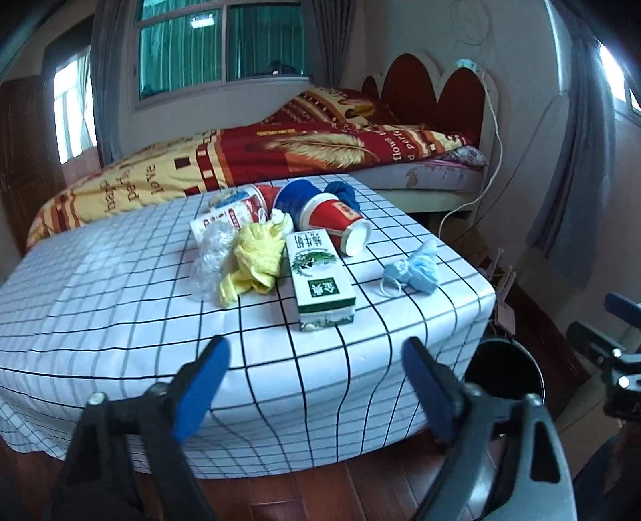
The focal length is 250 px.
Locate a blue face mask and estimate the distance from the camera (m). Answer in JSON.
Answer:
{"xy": [413, 273], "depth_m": 0.263}

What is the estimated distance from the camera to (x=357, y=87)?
1.691 meters

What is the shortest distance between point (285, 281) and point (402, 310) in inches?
5.52

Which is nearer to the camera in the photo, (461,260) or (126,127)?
(461,260)

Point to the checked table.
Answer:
[100, 305]

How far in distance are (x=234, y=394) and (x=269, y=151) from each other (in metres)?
0.633

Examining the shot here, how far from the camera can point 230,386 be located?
0.194 m

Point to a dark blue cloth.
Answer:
(341, 194)

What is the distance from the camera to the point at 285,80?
1615mm

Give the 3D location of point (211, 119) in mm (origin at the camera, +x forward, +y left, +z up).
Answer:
(1611, 844, 1274)

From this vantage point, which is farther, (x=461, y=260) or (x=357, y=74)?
(x=357, y=74)

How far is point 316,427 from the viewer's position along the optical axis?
304 mm

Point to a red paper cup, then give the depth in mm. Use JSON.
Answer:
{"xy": [337, 227], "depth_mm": 308}

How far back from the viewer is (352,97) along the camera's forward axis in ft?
4.306

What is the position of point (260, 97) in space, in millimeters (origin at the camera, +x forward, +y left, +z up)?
(1626, 445, 1457)

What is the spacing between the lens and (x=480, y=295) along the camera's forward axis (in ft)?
0.846

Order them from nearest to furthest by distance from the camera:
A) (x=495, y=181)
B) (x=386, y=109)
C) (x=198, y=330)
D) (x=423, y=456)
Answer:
(x=198, y=330), (x=423, y=456), (x=495, y=181), (x=386, y=109)

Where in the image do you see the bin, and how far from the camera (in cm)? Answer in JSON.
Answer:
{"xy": [505, 373], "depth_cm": 43.3}

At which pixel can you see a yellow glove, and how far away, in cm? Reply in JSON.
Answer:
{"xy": [252, 261], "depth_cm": 25.2}

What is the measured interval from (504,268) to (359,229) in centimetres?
100.8

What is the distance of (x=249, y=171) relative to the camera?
62.0cm

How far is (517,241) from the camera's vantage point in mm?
788

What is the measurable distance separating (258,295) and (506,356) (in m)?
0.572
